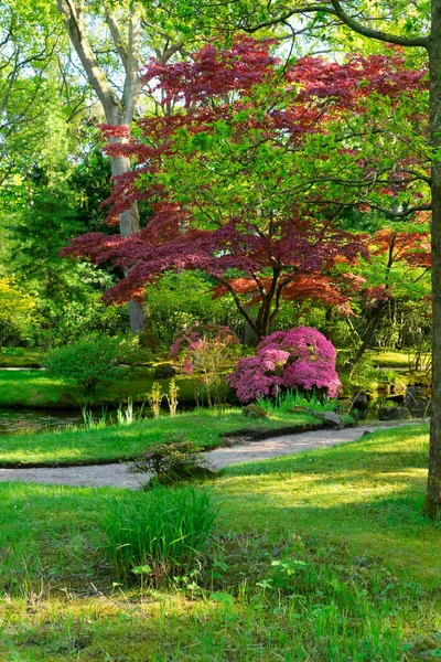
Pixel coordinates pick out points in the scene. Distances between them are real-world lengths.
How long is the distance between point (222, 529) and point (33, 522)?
1.36 m

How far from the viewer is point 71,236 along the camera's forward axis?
62.5ft

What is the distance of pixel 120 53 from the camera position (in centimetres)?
1822

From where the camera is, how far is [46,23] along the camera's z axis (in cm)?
1995

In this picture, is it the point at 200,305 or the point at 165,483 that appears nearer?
the point at 165,483

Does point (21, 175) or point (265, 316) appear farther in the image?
point (21, 175)

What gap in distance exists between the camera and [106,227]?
22.1m

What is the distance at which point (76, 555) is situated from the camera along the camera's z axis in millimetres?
3891

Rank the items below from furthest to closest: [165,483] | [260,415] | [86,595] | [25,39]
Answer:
[25,39] > [260,415] > [165,483] > [86,595]

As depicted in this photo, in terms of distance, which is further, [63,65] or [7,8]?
[63,65]

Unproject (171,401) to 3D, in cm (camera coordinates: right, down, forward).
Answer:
(-92, 131, 1220)

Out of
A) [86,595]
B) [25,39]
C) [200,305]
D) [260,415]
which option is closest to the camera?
[86,595]

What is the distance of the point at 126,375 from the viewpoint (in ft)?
49.0

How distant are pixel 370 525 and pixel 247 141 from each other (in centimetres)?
319

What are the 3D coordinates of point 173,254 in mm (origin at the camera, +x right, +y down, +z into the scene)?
(-812, -1328, 11266)

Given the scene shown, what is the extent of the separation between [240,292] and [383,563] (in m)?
10.2

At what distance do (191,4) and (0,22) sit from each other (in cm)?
2231

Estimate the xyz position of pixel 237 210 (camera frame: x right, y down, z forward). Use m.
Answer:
(0.16, -1.10, 5.92)

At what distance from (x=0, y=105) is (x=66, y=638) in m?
26.4

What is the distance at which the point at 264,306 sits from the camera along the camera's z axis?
13.1 meters

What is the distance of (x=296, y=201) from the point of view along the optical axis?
666cm

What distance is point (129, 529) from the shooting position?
353 centimetres

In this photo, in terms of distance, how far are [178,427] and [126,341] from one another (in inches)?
219
